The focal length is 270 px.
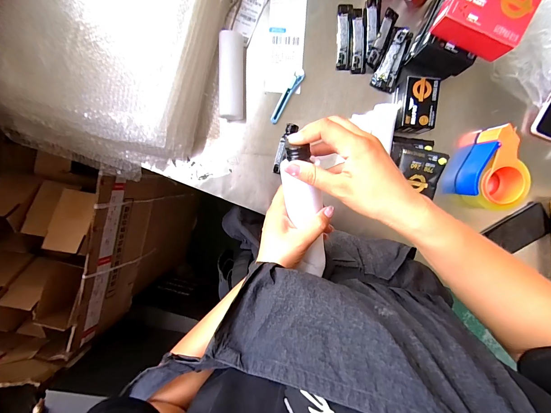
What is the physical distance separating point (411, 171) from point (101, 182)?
696 mm

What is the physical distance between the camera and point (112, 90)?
0.49 meters

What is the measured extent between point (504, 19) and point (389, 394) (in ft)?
1.86

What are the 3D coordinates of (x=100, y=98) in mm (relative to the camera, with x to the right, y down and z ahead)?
(-323, -200, 495)

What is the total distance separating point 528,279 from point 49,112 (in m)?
0.77

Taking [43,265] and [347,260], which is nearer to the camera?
[347,260]

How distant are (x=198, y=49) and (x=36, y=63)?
300mm

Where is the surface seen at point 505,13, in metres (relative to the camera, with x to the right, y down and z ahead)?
(0.362, -0.304, 0.421)

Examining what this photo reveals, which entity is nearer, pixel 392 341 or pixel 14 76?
pixel 392 341

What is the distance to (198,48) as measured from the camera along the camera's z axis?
51.5 cm

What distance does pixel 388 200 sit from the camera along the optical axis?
0.25 m

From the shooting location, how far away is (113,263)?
72.1cm

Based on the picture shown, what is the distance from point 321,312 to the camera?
22.0 centimetres

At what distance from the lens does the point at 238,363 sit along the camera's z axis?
216 mm

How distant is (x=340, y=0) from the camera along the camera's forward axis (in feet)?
1.89

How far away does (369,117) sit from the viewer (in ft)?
1.87

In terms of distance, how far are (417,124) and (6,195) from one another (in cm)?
95.1

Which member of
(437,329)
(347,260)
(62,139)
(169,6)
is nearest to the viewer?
(437,329)

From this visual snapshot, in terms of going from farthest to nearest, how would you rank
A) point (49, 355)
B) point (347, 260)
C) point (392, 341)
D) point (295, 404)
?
point (49, 355), point (347, 260), point (392, 341), point (295, 404)

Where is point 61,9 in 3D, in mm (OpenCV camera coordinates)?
(-404, -372, 505)

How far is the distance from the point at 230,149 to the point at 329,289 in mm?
431

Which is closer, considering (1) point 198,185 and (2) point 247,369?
(2) point 247,369

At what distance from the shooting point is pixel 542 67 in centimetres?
57.3
